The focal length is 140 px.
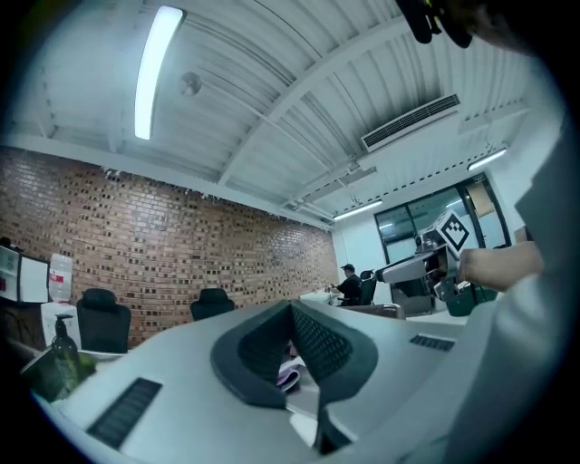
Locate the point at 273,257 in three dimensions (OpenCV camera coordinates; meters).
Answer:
(-0.432, 0.551, 2.925)

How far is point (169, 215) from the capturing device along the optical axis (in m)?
1.686

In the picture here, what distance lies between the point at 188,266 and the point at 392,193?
5.770 metres

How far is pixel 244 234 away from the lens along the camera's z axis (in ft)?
8.485

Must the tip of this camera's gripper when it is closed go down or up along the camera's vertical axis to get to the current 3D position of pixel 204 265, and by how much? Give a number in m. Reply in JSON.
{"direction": "down", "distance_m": 0.448}

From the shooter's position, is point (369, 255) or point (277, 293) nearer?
point (277, 293)

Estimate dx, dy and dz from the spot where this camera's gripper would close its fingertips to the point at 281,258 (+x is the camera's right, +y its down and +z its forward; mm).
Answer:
(-275, 548, 2979)

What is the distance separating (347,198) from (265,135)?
3183 mm

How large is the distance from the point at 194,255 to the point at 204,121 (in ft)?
6.670

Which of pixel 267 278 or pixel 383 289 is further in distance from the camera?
pixel 383 289

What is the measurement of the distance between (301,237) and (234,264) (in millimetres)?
2116

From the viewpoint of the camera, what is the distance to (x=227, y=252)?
2.205 meters

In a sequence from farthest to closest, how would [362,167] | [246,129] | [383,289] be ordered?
[383,289] > [362,167] > [246,129]

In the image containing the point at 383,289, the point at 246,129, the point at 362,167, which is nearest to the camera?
the point at 246,129

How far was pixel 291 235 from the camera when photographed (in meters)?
3.615

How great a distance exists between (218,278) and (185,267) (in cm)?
53.9

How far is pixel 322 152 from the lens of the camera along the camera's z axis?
2.372m

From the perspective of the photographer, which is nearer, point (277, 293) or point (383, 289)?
point (277, 293)

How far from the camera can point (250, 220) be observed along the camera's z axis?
9.170 ft

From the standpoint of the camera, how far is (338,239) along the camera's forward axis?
525.9 cm

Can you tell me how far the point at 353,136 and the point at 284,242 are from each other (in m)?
2.694

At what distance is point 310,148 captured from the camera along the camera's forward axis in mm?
2239

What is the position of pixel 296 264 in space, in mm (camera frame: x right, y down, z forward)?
(96, 804, 3412)

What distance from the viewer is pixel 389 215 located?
14.807 ft

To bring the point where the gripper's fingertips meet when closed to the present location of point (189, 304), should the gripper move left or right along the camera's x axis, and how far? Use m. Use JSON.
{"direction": "left", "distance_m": 1.448}

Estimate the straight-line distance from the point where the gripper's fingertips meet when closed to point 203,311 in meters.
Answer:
1.995

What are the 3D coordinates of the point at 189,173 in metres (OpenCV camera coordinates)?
(-2.027, -1.165, 2.185)
